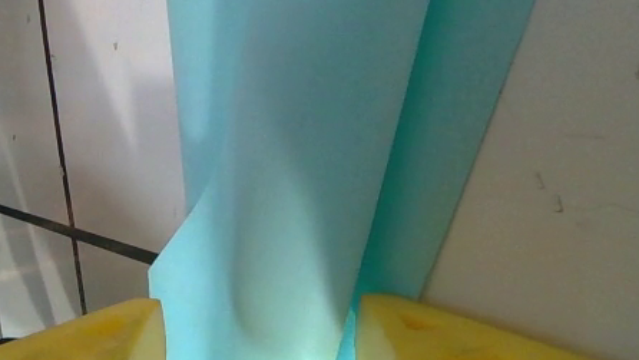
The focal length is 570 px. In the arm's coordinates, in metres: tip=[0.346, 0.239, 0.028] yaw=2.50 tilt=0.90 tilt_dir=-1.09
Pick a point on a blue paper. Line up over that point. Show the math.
Blue paper: pixel (254, 277)
Spot straight below the gripper: (265, 323)
Error right in the picture ≈ -0.002 m
Error up in the picture ≈ 0.007 m
Picture right, in the arm's axes = (cos(yaw), sin(yaw)) = (cos(2.50), sin(2.50)) = (-0.801, 0.598)
Picture up, in the arm's axes = (-sin(yaw), cos(yaw)) = (-0.598, -0.801)
Move = error right × picture right + error up × picture up = -0.002 × (-0.801, 0.598) + 0.007 × (-0.598, -0.801) = (-0.003, -0.007) m
New position = tip + move = (0.346, 0.239) + (-0.003, -0.007) = (0.343, 0.232) m
Distance to move = √((-0.003)² + (-0.007)²) = 0.008 m
Lined up to begin with (within 0.02 m)? 0.008 < 0.02, so yes
